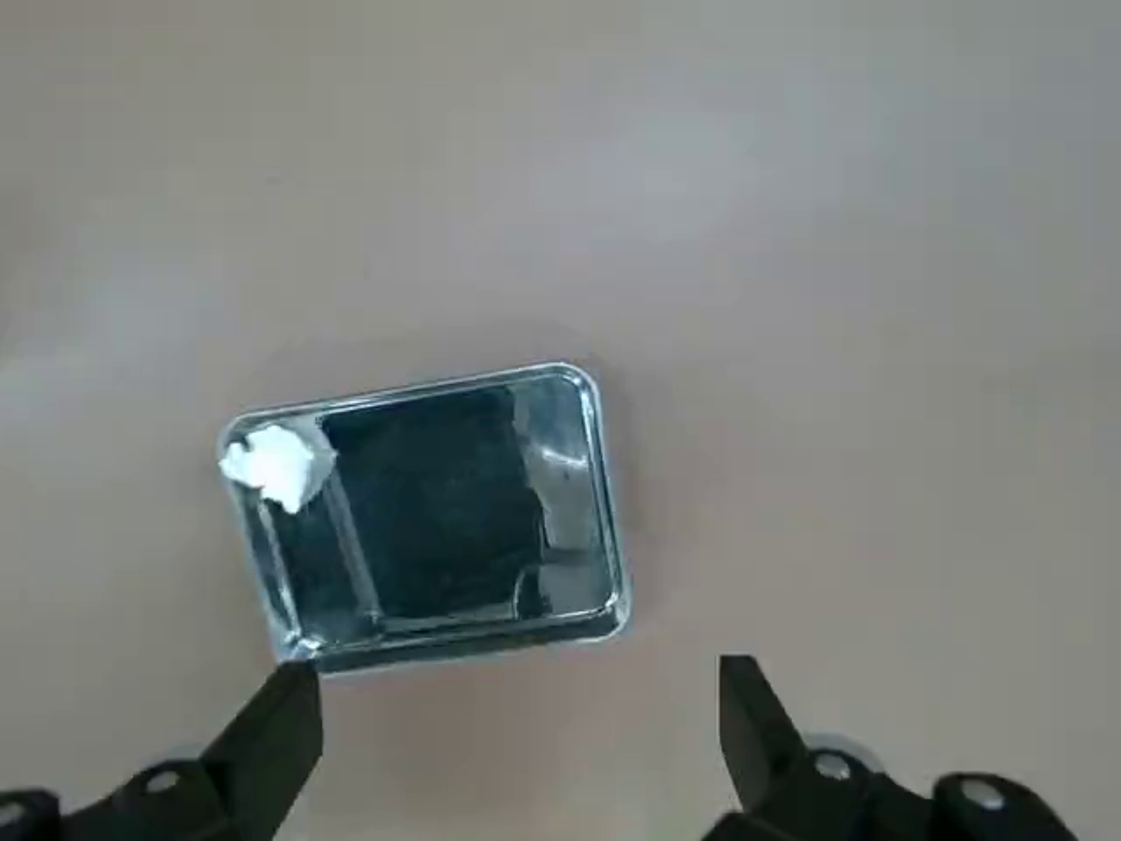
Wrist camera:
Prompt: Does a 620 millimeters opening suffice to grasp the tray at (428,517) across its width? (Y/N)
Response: Y

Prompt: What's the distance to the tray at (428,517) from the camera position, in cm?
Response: 48.2 centimeters

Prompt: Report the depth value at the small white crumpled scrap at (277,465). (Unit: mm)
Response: 476 millimeters

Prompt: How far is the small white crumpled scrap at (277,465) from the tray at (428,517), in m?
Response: 0.112 meters

